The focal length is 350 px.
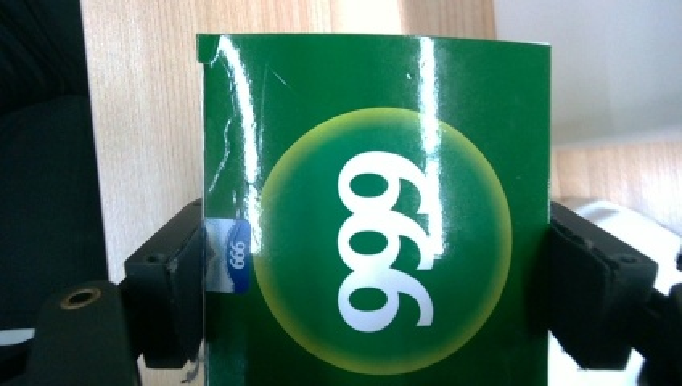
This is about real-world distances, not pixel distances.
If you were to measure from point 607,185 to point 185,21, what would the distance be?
24.4 cm

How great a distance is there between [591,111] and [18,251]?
34.2cm

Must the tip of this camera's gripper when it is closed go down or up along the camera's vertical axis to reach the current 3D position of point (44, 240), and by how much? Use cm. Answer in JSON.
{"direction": "down", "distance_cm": 2.6}

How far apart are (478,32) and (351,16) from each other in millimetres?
70

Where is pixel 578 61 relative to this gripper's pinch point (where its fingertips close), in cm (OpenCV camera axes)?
(8.9, -6.0, 3.0)

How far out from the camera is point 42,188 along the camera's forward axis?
24.6cm

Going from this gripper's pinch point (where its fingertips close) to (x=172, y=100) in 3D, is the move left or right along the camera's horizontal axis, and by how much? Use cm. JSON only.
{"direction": "left", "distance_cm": 8.9}

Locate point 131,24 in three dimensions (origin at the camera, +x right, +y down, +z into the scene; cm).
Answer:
(-10.0, -8.0, 16.5)

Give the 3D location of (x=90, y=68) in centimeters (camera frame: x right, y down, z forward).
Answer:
(-11.7, -5.8, 16.3)

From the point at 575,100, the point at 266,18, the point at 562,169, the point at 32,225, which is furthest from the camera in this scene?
the point at 32,225

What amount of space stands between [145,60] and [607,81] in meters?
0.199

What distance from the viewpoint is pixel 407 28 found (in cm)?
18.3

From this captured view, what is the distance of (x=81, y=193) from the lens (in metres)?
0.249

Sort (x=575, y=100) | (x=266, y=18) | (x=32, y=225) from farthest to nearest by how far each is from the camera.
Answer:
(x=32, y=225) → (x=266, y=18) → (x=575, y=100)

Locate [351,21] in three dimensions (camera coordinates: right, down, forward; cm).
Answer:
(0.6, -8.8, 17.9)

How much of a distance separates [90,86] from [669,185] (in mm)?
318

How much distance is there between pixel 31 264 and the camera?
0.235 m

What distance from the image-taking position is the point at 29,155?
10.04 inches

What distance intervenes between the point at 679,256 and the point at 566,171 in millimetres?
75

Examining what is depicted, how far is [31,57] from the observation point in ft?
0.906

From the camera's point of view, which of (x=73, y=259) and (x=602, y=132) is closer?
(x=602, y=132)

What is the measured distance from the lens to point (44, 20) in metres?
0.276

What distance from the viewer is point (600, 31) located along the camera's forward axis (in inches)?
5.18

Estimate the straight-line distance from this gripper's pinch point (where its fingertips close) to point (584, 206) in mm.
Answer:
149

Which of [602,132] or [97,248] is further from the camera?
[97,248]

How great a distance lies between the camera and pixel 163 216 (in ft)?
0.544

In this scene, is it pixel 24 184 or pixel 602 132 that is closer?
pixel 602 132
